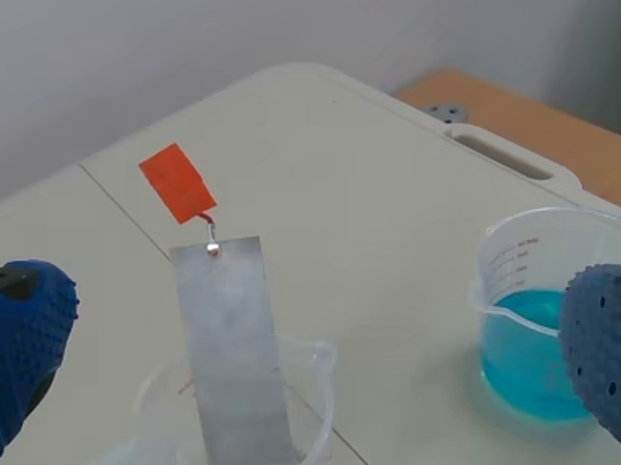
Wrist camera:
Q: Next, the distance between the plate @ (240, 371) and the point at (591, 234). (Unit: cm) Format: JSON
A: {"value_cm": 20.7}
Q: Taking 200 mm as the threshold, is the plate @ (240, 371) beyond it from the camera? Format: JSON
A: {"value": true}
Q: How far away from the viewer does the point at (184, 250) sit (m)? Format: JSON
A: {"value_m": 0.305}
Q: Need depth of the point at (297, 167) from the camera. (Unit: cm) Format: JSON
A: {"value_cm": 56.8}
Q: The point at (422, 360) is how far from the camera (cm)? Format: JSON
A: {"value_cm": 40.0}
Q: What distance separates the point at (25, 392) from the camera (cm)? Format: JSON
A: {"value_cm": 9.6}
